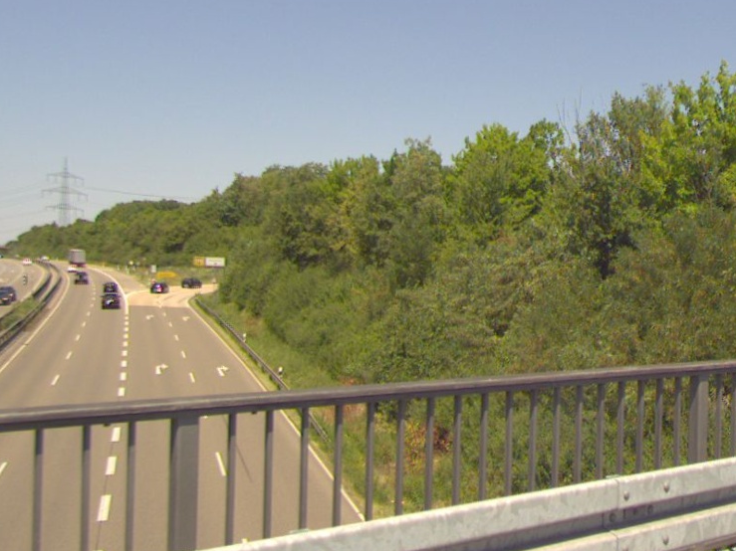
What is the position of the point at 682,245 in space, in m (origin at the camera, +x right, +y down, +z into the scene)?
(11.74, -1.12, 35.67)

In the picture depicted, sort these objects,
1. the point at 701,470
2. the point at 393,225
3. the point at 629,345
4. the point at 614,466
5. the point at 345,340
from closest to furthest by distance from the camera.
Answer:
the point at 701,470 → the point at 614,466 → the point at 629,345 → the point at 345,340 → the point at 393,225

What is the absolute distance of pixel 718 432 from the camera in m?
25.8

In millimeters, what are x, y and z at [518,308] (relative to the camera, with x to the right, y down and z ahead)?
(6056, 1269, 39174)

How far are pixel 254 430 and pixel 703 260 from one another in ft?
73.6

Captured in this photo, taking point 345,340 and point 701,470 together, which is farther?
point 345,340

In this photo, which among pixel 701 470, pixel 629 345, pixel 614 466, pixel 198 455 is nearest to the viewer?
pixel 701 470

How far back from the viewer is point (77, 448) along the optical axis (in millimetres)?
40982

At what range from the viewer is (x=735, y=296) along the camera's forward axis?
2919 centimetres

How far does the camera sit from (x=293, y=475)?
37.0 metres

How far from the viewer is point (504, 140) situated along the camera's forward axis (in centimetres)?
7273

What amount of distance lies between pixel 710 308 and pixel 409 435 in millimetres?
13588

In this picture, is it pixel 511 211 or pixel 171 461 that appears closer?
pixel 171 461

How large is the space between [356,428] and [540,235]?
12108 millimetres

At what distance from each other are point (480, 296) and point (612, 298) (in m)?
11.4

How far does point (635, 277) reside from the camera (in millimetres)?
33641

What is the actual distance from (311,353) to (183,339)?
1898 centimetres

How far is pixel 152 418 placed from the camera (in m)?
47.6

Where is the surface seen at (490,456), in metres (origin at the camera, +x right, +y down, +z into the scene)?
(4.36, 6.15, 34.71)

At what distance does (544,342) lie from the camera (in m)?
36.5

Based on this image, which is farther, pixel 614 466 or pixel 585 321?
pixel 585 321

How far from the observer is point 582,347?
109ft

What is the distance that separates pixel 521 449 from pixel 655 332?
624cm
